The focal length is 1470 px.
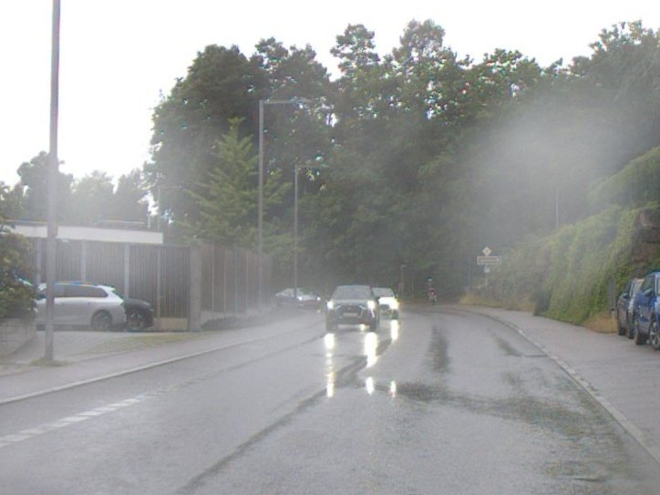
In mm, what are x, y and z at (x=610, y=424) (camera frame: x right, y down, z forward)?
(3268, 1959, 16960)

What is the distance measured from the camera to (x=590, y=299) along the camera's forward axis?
4903 centimetres

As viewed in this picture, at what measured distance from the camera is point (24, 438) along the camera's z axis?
14581mm

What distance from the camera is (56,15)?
26048mm

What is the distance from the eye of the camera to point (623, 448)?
47.0ft

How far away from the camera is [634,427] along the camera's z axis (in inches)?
632

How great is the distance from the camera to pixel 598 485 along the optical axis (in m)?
11.8

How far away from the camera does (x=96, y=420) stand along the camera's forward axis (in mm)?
16514

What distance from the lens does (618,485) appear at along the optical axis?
1183 centimetres

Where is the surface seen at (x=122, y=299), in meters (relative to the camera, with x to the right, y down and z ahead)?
(-6.46, 1.54, 46.38)

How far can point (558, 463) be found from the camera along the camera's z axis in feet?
43.2

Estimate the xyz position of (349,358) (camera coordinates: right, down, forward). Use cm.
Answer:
(72, 373, 5182)
